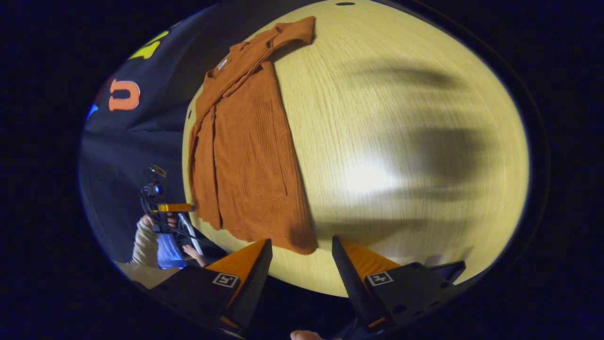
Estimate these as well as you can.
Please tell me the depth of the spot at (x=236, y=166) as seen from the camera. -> 23.7 centimeters
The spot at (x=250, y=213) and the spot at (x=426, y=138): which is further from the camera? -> The spot at (x=250, y=213)
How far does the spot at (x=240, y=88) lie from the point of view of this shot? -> 24.0 centimeters
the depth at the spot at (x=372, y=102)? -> 11.6 centimeters
